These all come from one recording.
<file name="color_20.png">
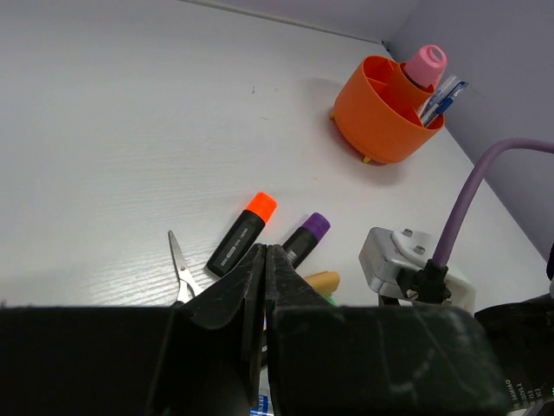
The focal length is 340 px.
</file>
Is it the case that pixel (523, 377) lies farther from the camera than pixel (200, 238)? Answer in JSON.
{"estimate": false}
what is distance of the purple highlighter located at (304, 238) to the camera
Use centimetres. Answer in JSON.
{"estimate_cm": 35.8}
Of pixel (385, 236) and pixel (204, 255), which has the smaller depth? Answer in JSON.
{"estimate": "pixel (385, 236)"}
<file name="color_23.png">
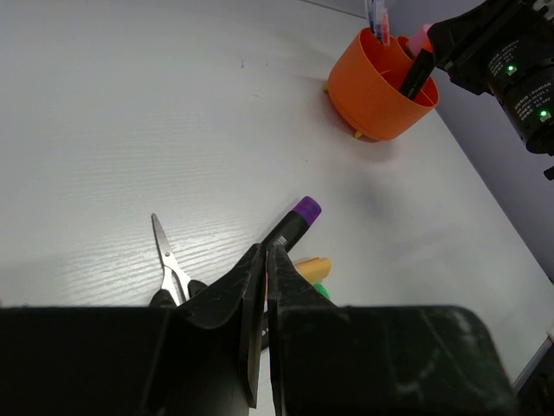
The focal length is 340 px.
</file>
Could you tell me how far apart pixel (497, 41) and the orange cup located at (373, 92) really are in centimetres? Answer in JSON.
{"estimate_cm": 14.9}
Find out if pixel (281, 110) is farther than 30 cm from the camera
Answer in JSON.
{"estimate": true}
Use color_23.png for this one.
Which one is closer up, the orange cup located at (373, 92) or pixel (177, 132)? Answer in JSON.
{"estimate": "pixel (177, 132)"}
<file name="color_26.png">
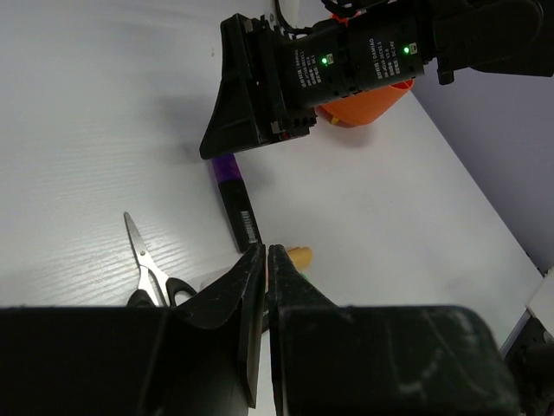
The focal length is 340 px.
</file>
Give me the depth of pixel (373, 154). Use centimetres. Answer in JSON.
{"estimate_cm": 51.5}
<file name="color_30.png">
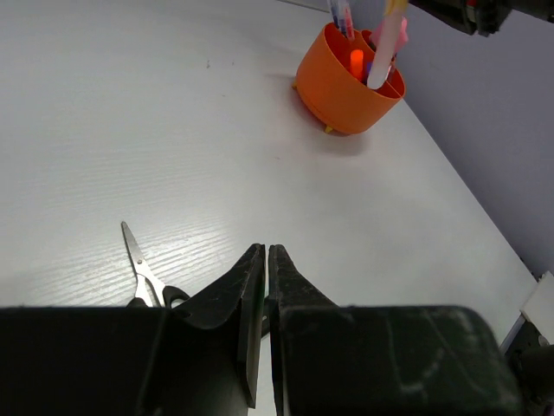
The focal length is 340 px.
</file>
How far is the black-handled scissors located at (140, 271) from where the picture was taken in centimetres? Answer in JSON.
{"estimate_cm": 26.5}
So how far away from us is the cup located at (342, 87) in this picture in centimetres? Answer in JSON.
{"estimate_cm": 43.3}
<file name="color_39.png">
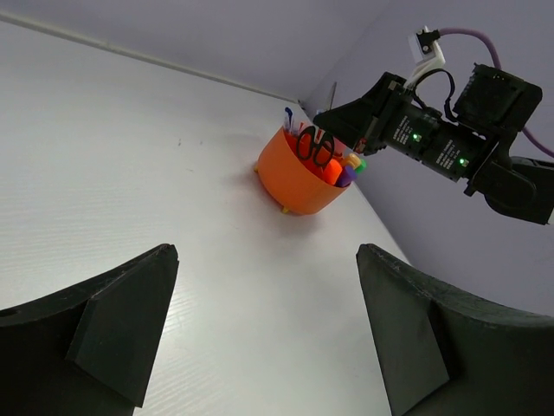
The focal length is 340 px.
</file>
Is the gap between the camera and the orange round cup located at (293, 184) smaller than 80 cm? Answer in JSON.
{"estimate": true}
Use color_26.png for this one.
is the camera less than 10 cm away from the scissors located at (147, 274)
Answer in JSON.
{"estimate": false}
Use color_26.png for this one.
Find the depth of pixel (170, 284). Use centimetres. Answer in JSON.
{"estimate_cm": 26.3}
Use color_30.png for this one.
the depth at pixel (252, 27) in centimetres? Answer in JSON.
{"estimate_cm": 55.3}
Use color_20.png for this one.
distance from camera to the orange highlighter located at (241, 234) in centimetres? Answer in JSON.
{"estimate_cm": 32.6}
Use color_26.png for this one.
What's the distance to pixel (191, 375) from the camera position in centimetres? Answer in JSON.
{"estimate_cm": 5.1}
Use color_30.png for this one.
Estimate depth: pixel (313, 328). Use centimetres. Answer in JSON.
{"estimate_cm": 3.3}
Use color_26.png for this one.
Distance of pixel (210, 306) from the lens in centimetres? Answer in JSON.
{"estimate_cm": 8.0}
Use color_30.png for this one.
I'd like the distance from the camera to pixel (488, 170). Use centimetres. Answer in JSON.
{"estimate_cm": 69.2}
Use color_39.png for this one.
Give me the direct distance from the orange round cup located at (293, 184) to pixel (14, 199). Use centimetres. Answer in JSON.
{"estimate_cm": 34.1}
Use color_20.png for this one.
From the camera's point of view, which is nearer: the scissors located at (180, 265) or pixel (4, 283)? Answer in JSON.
{"estimate": "pixel (4, 283)"}
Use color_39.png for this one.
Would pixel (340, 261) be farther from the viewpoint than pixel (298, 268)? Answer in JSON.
{"estimate": true}
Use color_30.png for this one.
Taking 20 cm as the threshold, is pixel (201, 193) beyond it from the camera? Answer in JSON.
{"estimate": true}
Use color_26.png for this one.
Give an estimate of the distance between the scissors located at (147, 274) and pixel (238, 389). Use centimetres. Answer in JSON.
{"estimate_cm": 20.4}
